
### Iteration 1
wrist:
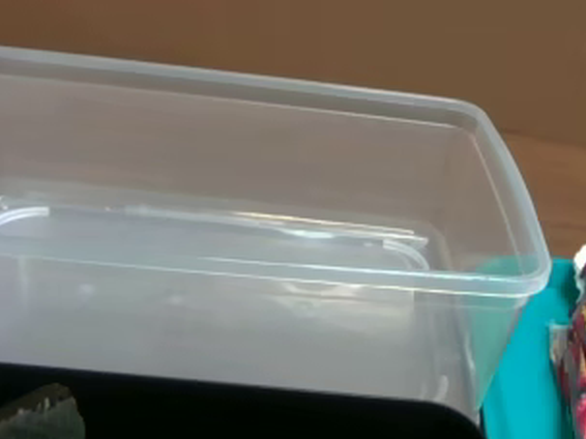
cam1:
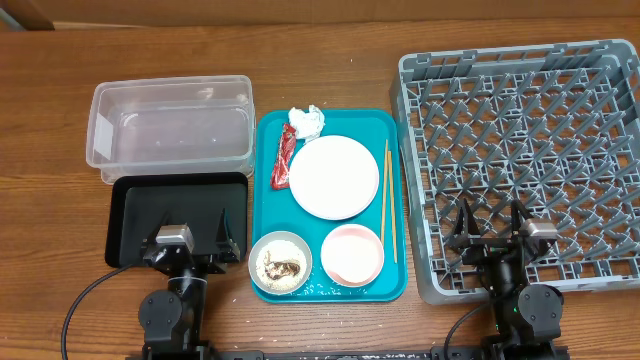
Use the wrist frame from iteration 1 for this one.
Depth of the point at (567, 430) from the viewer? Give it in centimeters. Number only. 29.7

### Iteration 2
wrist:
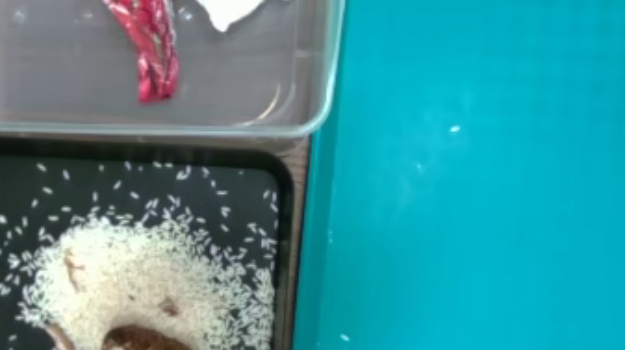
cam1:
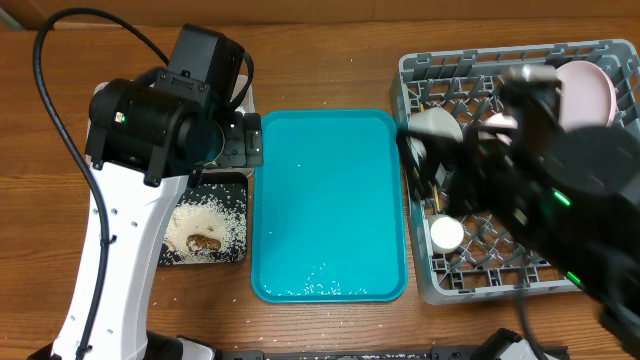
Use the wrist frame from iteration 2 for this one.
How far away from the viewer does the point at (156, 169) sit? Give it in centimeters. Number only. 40.8
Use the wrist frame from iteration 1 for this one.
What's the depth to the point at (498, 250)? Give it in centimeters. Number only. 29.1
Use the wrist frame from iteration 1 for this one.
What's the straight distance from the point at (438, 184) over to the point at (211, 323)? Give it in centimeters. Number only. 16.5
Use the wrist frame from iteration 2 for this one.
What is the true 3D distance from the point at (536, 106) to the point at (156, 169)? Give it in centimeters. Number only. 25.5
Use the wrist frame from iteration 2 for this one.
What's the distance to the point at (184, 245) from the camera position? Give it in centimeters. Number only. 40.6
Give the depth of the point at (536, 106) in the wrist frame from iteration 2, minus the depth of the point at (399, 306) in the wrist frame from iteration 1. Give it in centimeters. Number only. 17.5
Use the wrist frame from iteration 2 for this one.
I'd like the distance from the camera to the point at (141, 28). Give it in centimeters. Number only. 39.1
